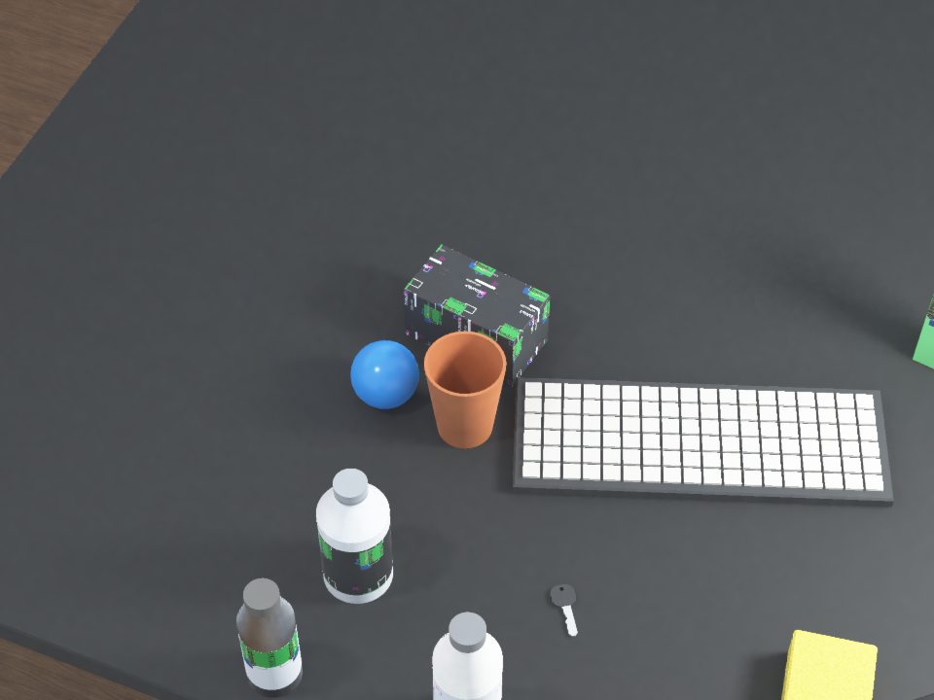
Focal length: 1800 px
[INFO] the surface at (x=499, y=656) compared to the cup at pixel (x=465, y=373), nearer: the surface at (x=499, y=656)
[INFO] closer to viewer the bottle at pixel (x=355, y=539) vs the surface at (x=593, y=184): the bottle at pixel (x=355, y=539)
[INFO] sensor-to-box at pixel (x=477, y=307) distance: 1.76 m
